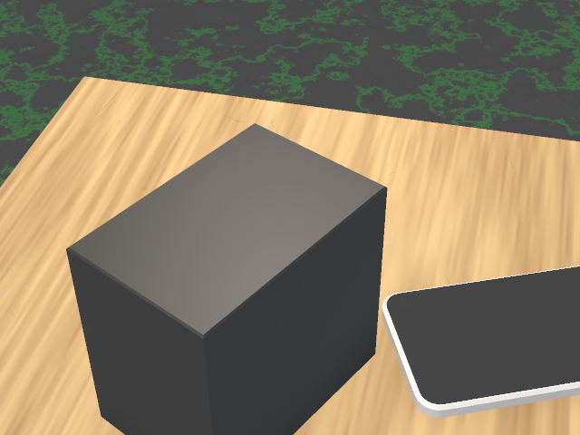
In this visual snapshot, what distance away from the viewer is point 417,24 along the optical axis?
6.868ft

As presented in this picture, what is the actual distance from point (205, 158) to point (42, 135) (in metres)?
0.22

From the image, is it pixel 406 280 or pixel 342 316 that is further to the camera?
pixel 406 280

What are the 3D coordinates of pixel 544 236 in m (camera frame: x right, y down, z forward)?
(0.133, 0.010, 0.512)

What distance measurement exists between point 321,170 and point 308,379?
86 millimetres

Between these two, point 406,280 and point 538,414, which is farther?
point 406,280

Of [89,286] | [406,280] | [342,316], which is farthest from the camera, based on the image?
[406,280]

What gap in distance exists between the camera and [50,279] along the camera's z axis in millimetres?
491

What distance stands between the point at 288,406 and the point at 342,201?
8.9cm

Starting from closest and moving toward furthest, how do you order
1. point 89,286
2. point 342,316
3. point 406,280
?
point 89,286
point 342,316
point 406,280

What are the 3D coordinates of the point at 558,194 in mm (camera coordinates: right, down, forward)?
(148, -13, 539)

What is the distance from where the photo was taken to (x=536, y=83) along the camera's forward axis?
1911 millimetres

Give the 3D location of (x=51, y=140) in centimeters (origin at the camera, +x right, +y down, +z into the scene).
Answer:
(-14.2, -4.5, 58.1)

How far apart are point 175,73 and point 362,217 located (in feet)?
5.30

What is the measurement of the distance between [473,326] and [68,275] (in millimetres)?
201

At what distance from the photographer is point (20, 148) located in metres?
1.76

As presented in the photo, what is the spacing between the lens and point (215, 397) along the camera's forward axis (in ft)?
1.15

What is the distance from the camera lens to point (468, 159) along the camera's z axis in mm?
565

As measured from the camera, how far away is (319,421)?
422 millimetres

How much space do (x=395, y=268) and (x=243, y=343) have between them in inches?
6.43

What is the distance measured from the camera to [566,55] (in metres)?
1.99

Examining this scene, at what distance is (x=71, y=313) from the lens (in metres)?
0.47
